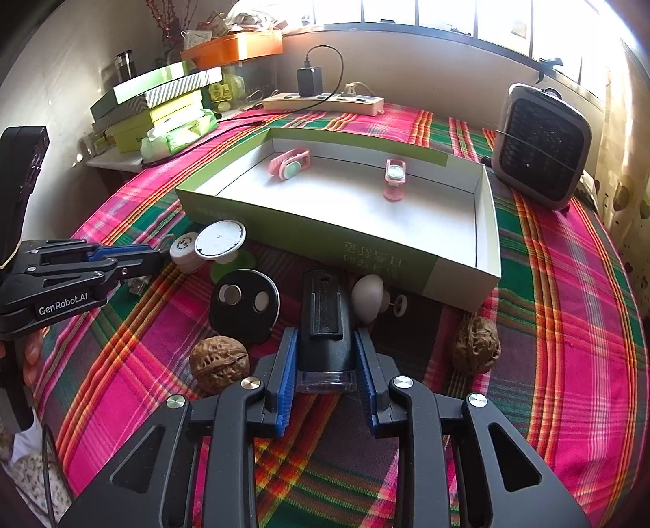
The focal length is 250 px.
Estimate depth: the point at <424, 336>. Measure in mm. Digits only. 128
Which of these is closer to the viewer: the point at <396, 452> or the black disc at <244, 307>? point at <396, 452>
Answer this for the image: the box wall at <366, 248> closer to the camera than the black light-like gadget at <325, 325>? no
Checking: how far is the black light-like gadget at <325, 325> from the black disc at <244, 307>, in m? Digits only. 0.044
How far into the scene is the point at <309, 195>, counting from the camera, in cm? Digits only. 21.3
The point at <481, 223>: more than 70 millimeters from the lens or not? yes
